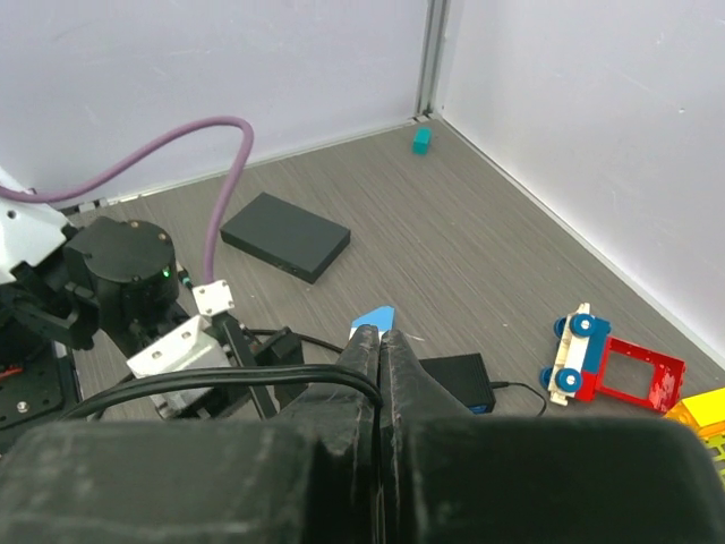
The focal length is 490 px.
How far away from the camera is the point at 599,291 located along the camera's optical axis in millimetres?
683

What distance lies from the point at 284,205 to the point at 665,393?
562 millimetres

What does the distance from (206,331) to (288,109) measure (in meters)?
0.683

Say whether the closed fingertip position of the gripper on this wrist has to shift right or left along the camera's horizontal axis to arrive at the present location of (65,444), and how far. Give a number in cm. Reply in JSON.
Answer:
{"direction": "left", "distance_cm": 2.6}

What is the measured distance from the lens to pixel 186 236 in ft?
2.386

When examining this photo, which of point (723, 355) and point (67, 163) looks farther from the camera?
point (67, 163)

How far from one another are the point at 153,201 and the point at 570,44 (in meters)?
0.665

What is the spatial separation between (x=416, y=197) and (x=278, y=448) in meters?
0.791

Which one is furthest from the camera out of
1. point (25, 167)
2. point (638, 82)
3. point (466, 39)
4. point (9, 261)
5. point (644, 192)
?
point (466, 39)

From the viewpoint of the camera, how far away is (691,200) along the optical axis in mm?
602

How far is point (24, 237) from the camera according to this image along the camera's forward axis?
36.7 centimetres

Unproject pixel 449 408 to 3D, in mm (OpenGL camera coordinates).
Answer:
(14, -23, -81)

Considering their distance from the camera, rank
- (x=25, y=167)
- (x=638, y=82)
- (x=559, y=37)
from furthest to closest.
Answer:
(x=25, y=167) > (x=559, y=37) > (x=638, y=82)

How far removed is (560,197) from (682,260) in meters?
0.218

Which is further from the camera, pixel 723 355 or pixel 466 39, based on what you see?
pixel 466 39

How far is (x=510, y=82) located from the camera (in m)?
0.810

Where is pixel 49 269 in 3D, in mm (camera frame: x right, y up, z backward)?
(-237, 2, -383)

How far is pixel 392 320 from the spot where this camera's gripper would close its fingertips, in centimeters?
45.4

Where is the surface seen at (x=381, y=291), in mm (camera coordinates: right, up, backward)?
(26, -27, -670)

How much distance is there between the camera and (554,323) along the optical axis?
64.3 cm

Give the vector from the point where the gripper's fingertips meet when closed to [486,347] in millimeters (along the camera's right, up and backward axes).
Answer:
(152, -76, -464)

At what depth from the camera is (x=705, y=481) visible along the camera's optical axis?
0.031 meters

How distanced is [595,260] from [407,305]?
0.309m

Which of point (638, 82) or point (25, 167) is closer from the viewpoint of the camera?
point (638, 82)

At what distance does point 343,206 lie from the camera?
2.574 feet

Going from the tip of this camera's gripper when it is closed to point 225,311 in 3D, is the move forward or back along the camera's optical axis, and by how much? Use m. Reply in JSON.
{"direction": "forward", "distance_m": 0.158}

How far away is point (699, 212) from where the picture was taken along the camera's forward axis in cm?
59.7
